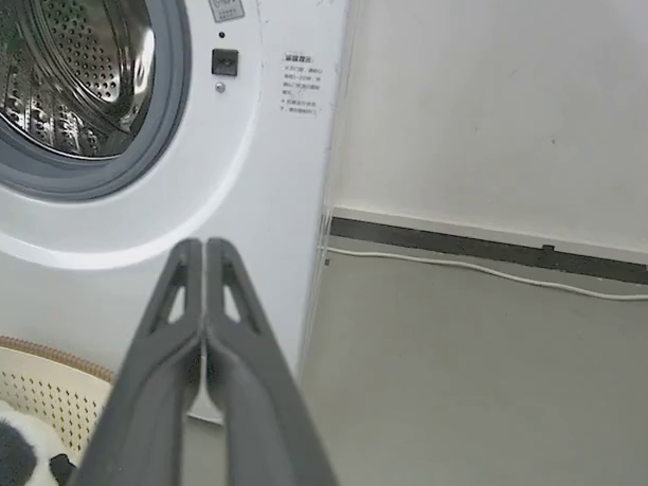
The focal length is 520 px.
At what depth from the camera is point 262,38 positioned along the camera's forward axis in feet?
1.317

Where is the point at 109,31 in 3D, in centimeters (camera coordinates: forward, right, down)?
(74.8, -32.6, -33.1)

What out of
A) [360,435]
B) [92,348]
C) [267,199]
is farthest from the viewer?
[360,435]

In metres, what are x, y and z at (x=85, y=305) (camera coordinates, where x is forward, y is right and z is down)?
(0.579, -0.279, 0.075)

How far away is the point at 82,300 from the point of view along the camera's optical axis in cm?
57.4

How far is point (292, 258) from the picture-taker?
0.506 meters

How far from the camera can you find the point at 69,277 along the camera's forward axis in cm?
55.8

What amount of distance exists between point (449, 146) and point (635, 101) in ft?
0.899

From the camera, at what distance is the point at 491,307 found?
1.000 m

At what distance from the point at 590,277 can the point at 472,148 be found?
335 millimetres

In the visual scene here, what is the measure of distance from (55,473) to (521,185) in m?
0.880

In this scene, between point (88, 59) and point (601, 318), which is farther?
point (601, 318)

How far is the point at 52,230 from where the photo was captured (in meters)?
0.548

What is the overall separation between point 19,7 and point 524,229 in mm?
930

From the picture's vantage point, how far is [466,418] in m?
0.784

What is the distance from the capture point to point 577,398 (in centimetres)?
84.2

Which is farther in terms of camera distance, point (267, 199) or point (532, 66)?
point (532, 66)

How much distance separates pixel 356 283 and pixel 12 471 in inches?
26.57

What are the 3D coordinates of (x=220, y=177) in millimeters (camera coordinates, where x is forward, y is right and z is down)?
(485, -96, -63)

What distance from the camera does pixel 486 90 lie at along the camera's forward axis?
0.943 meters

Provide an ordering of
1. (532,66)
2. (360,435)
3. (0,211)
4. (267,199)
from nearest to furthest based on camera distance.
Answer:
1. (267,199)
2. (0,211)
3. (360,435)
4. (532,66)

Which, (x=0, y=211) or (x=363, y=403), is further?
(x=363, y=403)

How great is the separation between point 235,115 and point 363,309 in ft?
1.849
